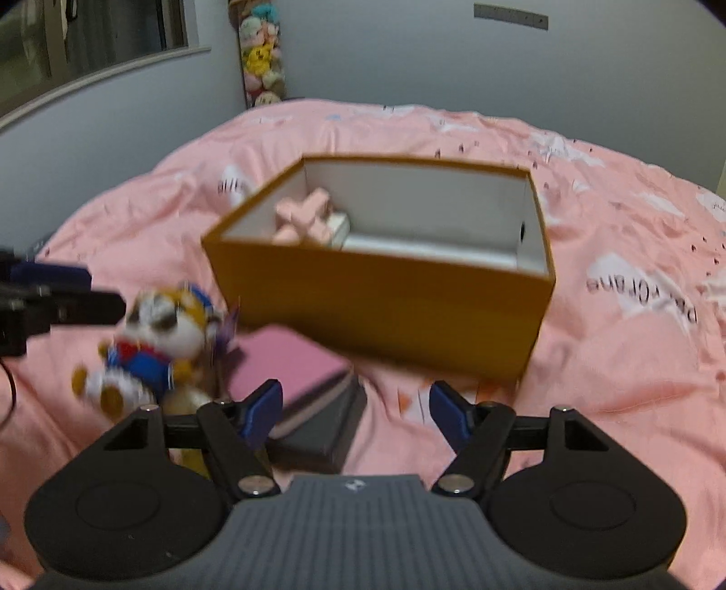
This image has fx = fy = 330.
Tell me the distance from the viewpoint to the point at (517, 338). Tell me briefly.

23.3 cm or so.

is the dark grey slab at (327, 431) further away than 10 cm from cam
Return a boolean.

True

From this vantage point, how far off is the point at (122, 62)? Tell me briefly.

Close to 102.7 cm.

Check whether the distance from the camera to the pink notebook at (291, 363) exceeds 12 cm. Return a boolean.

True

Would the point at (303, 144) be more than 100 cm from the camera in this shot? Return a boolean.

False

Depth reading at the point at (76, 234)? Tell me briefly.

Somewhere near 47.4 cm.

What distance is there between the dark grey slab at (327, 431) and the pink notebook at (291, 363)? Answer in a sentence.

It's about 5.8 cm.

I need to know which is nearer the camera, the point at (134, 71) or the point at (82, 355). Tell me briefly.

The point at (82, 355).

